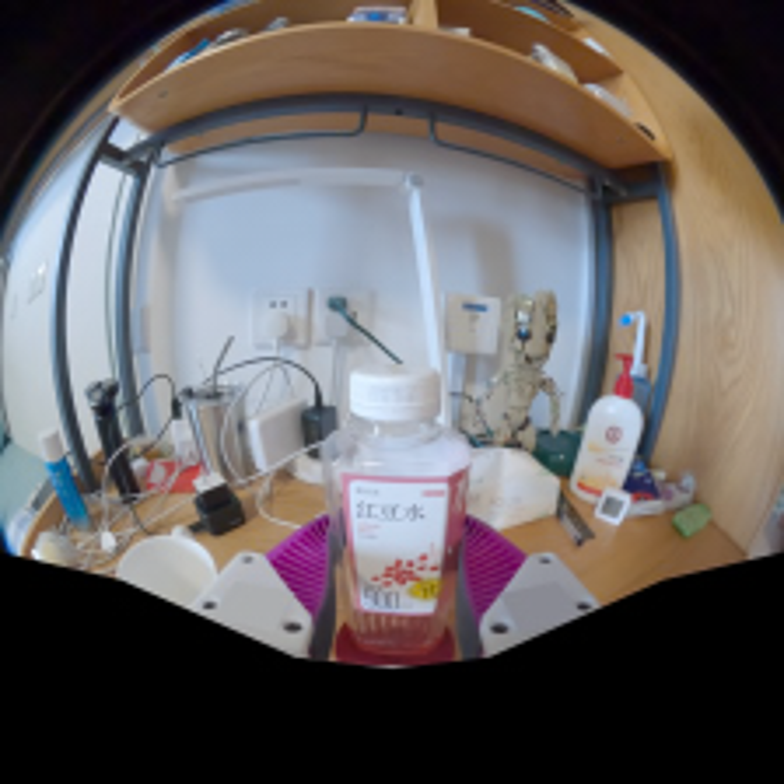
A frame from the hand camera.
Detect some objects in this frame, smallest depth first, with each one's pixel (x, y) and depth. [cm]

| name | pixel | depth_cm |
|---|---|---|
| black power adapter | [222, 512] | 25.6 |
| small white digital thermometer | [610, 505] | 27.5 |
| white pump bottle | [614, 425] | 28.7 |
| stainless steel tumbler | [208, 407] | 29.0 |
| white tissue pack | [509, 488] | 29.1 |
| robot figurine | [530, 323] | 31.6 |
| black power adapter | [320, 421] | 35.1 |

